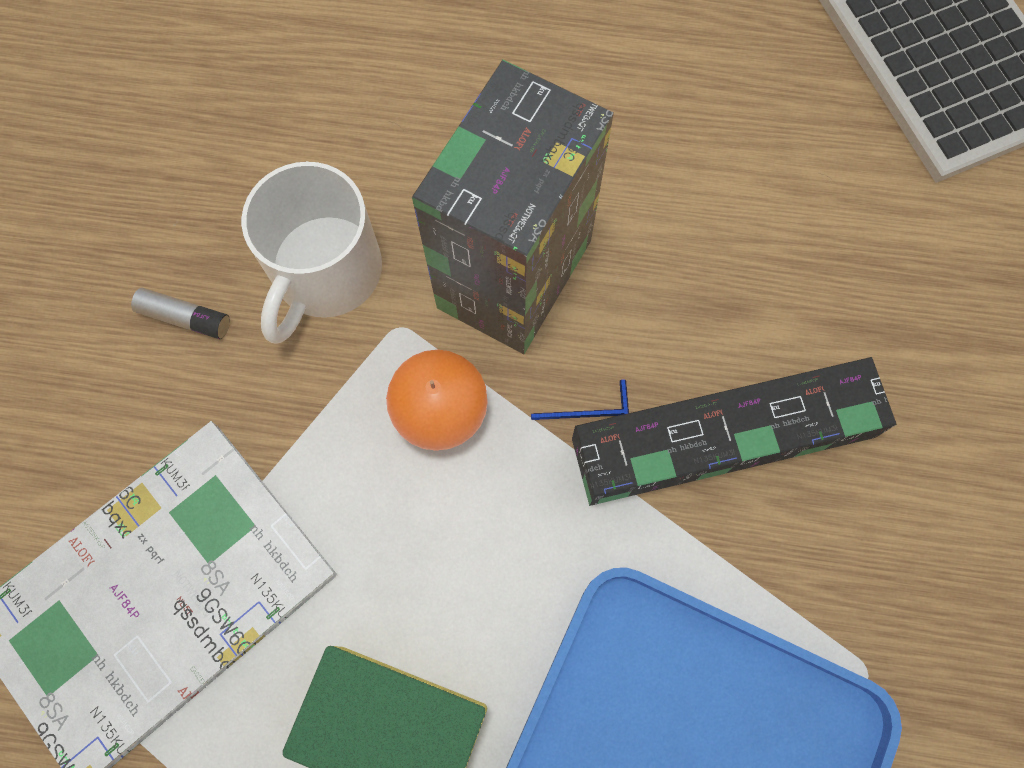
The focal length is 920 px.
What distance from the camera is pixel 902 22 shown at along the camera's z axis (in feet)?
2.298

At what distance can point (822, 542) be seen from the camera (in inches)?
23.80

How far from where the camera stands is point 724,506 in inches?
24.08

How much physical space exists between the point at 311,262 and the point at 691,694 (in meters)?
0.388

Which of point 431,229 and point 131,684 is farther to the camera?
point 131,684

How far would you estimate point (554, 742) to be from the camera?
1.860 ft

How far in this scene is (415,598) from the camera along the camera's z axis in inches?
23.43

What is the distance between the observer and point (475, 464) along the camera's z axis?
62.0 cm

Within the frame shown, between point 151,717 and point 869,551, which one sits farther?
point 869,551

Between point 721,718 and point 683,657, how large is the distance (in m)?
0.042

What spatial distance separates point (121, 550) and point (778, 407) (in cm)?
43.0

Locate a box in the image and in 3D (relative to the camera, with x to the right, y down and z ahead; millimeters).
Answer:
(731, 430), at (140, 30, 586)

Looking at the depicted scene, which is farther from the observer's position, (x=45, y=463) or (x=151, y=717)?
(x=45, y=463)

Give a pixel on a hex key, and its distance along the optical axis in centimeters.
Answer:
(589, 412), 62.6 centimeters

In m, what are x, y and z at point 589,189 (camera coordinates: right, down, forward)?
(0.047, -0.118, 0.558)

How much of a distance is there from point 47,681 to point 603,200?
0.487m

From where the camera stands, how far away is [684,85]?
2.311 ft

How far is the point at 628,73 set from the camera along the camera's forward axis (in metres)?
0.708

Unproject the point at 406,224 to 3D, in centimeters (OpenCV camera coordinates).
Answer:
(-7.7, -11.6, 67.2)
